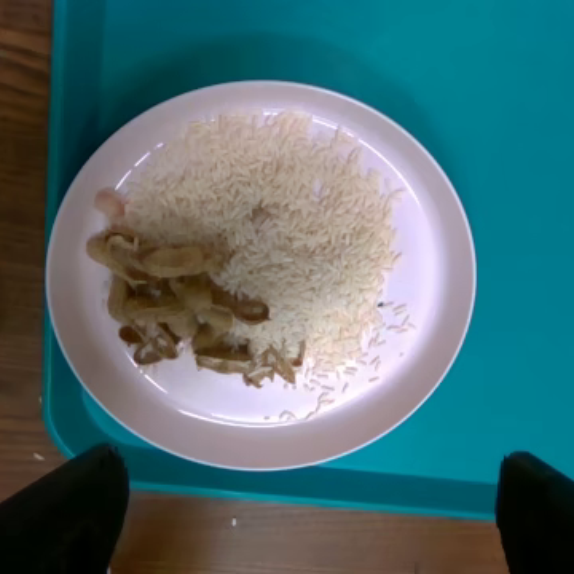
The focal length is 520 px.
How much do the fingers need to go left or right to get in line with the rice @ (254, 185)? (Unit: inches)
That's 1.0 in to the left.
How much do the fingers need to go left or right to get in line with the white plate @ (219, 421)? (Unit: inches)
That's 1.9 in to the left.
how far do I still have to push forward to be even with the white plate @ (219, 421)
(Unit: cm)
13.8 cm or so.
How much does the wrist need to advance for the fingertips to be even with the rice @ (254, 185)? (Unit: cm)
Estimated 14.1 cm.
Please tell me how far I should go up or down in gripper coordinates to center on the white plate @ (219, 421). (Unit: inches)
Go 4.1 in down.
